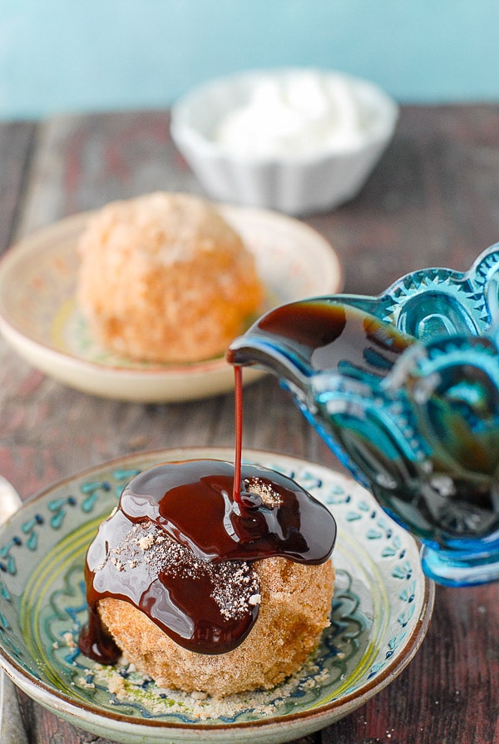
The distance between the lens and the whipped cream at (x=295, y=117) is 74.4 centimeters.
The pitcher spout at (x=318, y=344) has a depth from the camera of 35.5 centimeters.
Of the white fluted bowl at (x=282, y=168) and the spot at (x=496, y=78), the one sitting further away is the spot at (x=496, y=78).
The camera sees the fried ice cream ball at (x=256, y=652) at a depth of 39.2 centimeters.
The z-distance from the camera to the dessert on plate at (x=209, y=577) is 38.9 centimeters.
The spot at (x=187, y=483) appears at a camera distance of 40.2 centimeters.
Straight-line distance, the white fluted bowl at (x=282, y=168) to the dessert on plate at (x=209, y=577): 36.0 centimeters.
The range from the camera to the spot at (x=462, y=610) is 44.5 centimeters.
